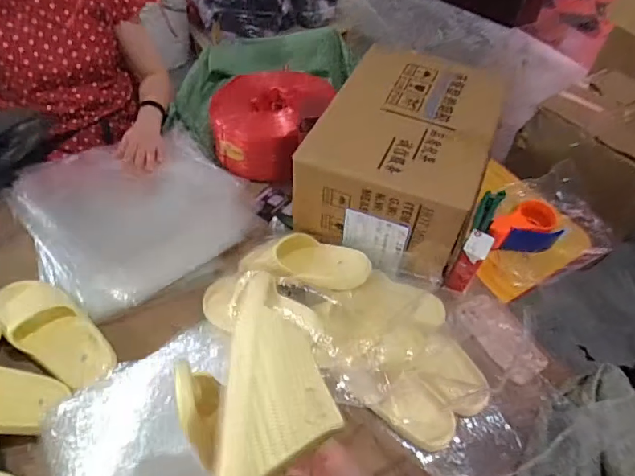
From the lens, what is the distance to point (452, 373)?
702 mm

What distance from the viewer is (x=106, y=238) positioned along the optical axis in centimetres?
81.8

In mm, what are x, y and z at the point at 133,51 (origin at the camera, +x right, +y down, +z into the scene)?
(-444, -450, 1100)

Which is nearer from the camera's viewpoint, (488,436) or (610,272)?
(488,436)

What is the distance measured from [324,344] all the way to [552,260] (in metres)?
0.580

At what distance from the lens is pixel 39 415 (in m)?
0.644

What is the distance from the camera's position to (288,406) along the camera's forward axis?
0.281 metres

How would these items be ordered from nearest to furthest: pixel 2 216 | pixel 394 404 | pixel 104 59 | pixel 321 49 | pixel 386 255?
pixel 394 404 → pixel 386 255 → pixel 2 216 → pixel 104 59 → pixel 321 49

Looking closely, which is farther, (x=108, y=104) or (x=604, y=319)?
(x=604, y=319)

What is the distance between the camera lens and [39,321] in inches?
28.30

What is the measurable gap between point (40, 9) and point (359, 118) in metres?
0.738

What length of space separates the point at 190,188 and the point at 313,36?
0.717 meters

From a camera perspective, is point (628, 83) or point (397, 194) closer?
point (397, 194)

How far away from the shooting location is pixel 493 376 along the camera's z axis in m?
0.724

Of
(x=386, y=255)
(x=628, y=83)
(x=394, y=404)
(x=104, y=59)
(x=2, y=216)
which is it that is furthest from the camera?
(x=628, y=83)

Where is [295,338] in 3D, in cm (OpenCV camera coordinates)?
(-1.5, 6.9, 31.7)

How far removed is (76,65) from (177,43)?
1.228 m

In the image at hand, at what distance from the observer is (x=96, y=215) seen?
851 mm

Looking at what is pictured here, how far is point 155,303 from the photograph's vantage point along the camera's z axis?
0.788 m

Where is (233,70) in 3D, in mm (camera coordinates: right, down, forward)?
(-261, -521, 1421)

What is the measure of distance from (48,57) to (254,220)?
23.56 inches

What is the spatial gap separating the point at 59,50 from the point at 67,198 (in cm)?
35.7

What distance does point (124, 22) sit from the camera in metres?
1.055
